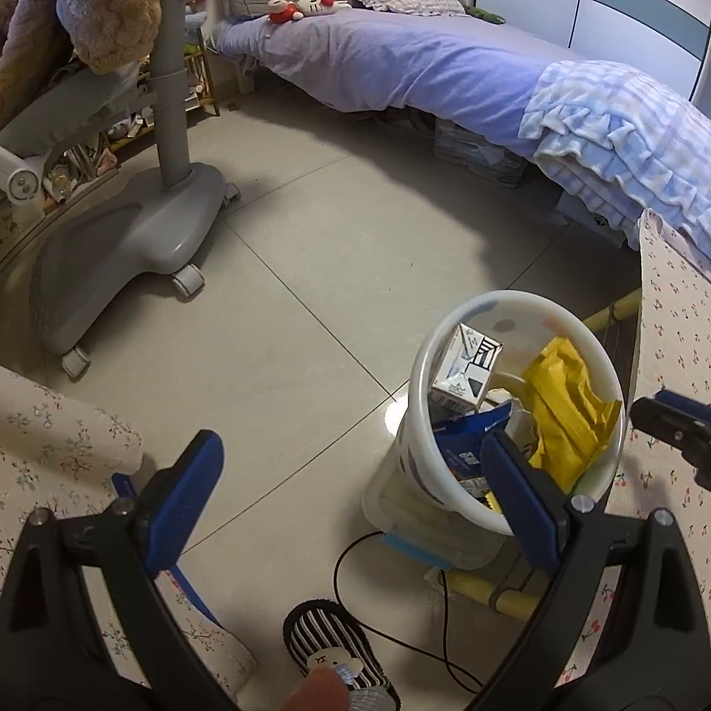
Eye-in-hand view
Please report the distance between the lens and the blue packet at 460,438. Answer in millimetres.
215 mm
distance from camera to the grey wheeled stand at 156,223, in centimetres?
59 cm
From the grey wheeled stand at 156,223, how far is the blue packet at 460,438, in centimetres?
69 cm
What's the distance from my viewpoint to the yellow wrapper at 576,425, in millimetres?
190 mm
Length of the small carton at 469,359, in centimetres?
5 cm
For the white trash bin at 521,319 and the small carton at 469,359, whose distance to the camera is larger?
the white trash bin
